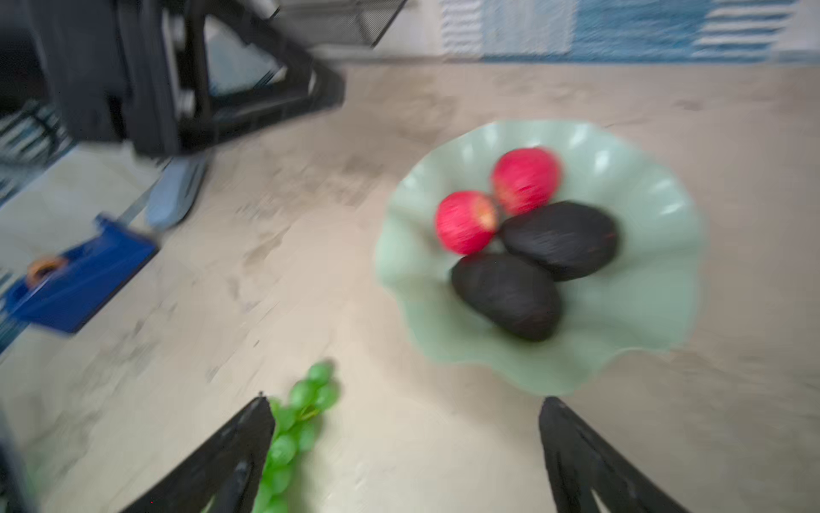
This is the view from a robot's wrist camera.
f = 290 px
Which of the two, the dark avocado at pixel (511, 291) or the mint-green fruit bowl at pixel (630, 307), is wider in reality?
[A] the dark avocado
[B] the mint-green fruit bowl
[B]
Please state how far the dark avocado at pixel (511, 291) has to travel left/right, up/down and forward/back, in directions relative to the camera, to get to the red fruit at pixel (525, 178).
[A] 27 millimetres to the left, then 86 millimetres up, then 38 millimetres forward
[B] 27 millimetres to the right, then 86 millimetres up, then 38 millimetres forward
[C] 27 millimetres to the right, then 86 millimetres down, then 38 millimetres forward
[D] 27 millimetres to the left, then 86 millimetres down, then 38 millimetres forward
[B]
Should the mint-green fruit bowl at pixel (630, 307) be moved right or left so that it lands in the horizontal middle of the photo?
[A] left
[B] right
[A]
which way does the red fruit at pixel (525, 178) move in the image to get to the mint-green fruit bowl at pixel (630, 307), up or down?
[A] up
[B] down
[B]
